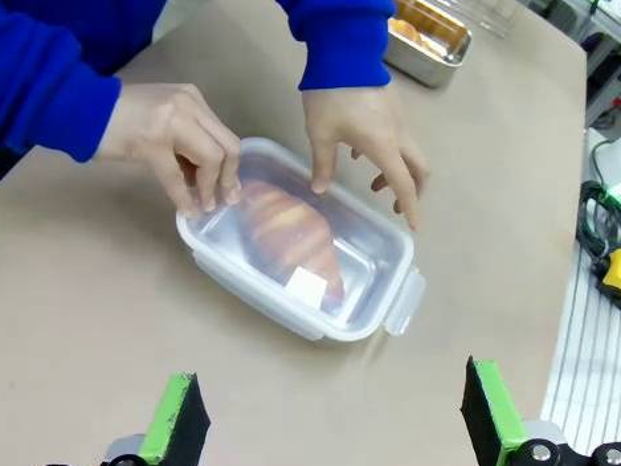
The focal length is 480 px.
So how far away from us is point column 211, row 13 in this picture? Give it in cm. Just the number.
60.2
Which one is more distant from the lens: point column 282, row 111 or point column 346, row 444?
point column 282, row 111
Length of the straight line joining point column 211, row 13 and point column 282, row 111? Give it in cm. Just the number.
19.9
